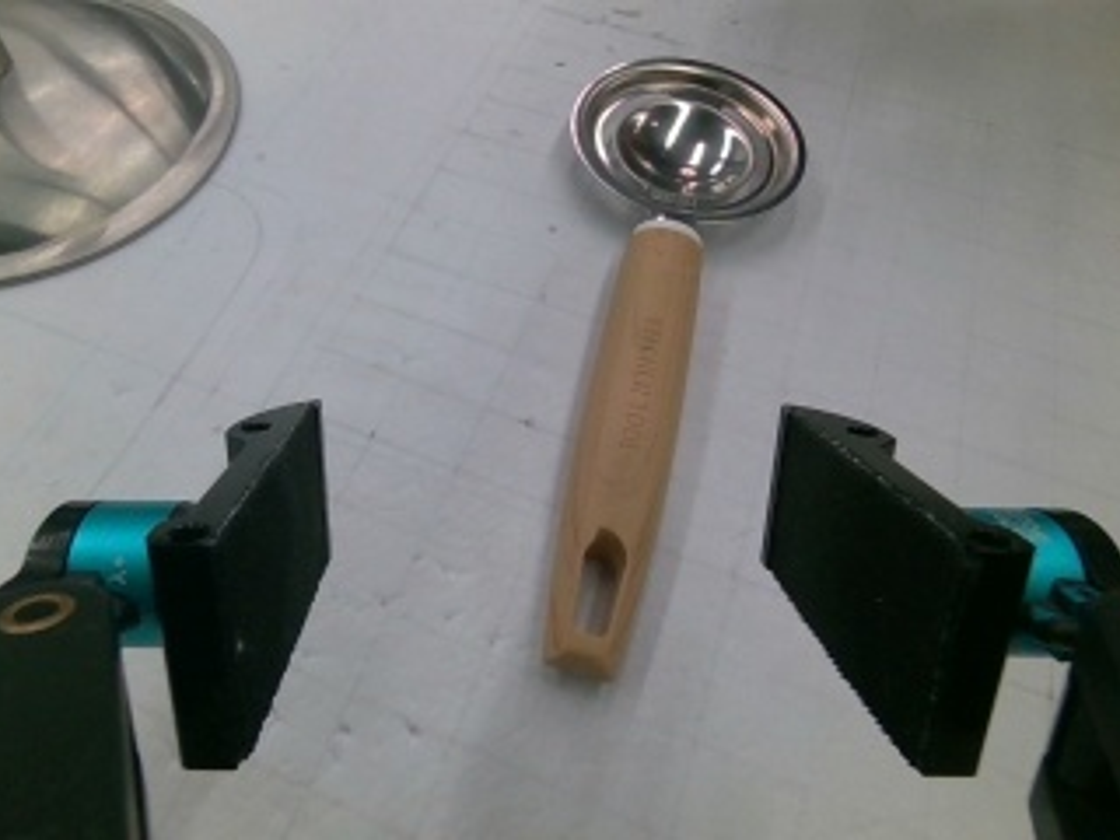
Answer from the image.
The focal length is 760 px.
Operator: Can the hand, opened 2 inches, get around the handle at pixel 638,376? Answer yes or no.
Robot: Yes.
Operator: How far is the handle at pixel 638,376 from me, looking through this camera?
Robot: 18.8 centimetres.
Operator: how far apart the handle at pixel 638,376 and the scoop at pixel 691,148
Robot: 10.0 centimetres.
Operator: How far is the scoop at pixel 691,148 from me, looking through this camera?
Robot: 24.4 centimetres.
